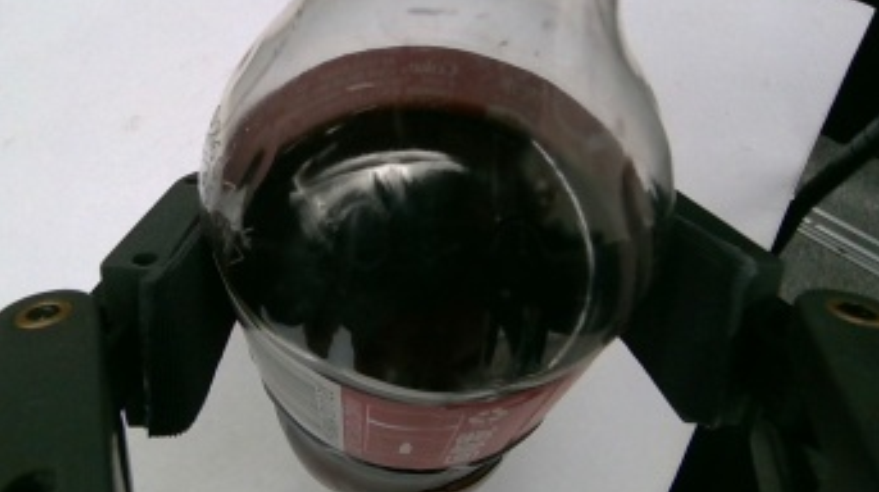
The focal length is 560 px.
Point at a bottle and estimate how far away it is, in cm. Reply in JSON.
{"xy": [434, 178], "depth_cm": 6.9}
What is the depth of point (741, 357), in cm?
7.8
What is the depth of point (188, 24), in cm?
32.8
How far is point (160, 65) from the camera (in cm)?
30.5
